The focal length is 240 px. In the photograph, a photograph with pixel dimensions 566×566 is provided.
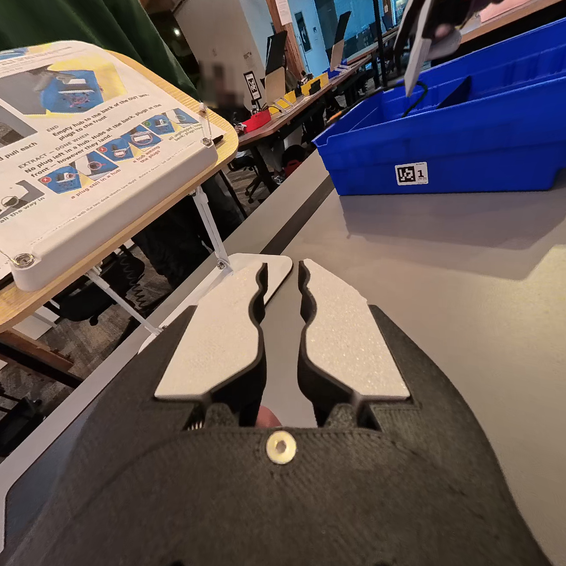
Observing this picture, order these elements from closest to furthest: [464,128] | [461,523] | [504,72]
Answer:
[461,523]
[464,128]
[504,72]

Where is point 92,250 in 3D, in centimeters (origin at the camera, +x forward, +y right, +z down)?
(19.3, -15.5, -2.7)

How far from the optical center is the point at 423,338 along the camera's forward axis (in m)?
0.19

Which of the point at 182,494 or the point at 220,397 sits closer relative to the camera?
the point at 182,494

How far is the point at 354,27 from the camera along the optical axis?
450.1cm

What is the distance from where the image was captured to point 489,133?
0.765 ft

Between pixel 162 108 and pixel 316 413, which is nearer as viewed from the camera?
pixel 316 413

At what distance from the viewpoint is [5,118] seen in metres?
0.22

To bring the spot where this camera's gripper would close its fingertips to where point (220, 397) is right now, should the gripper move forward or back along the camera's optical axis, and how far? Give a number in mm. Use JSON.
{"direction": "back", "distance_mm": 78}

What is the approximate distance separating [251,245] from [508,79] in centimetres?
44.5

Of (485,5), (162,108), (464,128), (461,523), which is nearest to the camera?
(461,523)

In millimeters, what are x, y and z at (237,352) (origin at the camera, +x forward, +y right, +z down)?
(74, -14, 22)

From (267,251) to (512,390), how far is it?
32.8 cm

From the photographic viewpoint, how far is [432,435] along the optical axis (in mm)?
54

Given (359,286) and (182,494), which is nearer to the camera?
(182,494)

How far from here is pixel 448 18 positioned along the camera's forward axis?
297 millimetres

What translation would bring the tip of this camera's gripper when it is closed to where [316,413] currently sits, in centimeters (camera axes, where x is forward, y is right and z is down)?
(4.3, 2.6, 11.3)

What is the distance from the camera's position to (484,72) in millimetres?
341

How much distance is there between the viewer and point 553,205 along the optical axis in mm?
230

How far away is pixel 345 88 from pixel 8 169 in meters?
3.62

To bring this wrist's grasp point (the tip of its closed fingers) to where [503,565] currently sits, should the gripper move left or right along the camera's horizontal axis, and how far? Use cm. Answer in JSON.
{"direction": "right", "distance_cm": 3.3}

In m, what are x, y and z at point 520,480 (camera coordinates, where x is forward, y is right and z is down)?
(0.122, 0.122, 0.101)

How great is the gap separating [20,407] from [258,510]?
2.63 m

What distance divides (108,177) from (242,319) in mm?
227

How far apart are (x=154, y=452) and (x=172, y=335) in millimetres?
38

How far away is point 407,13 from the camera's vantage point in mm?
351

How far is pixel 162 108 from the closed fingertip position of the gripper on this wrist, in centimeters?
27.3
